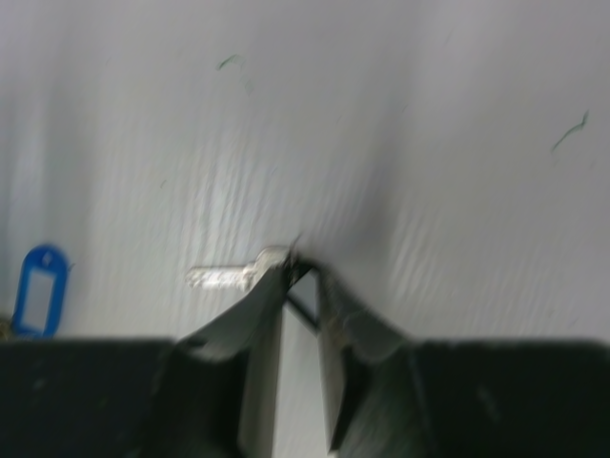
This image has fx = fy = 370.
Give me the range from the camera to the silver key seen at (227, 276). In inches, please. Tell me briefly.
Estimated at 6.5 inches.
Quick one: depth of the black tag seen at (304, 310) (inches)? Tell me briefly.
Close to 6.4 inches.
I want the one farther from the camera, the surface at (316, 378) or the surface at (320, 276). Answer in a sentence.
The more distant is the surface at (316, 378).
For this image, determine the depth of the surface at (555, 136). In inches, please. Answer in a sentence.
The camera is 5.5 inches from the surface at (555, 136).
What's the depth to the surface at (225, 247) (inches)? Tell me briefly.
Estimated at 6.4 inches.
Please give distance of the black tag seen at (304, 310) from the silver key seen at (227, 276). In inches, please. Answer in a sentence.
The distance is about 1.5 inches.
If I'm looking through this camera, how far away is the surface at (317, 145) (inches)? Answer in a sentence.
It's about 6.0 inches away.
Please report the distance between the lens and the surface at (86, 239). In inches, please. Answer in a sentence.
That's 6.7 inches.
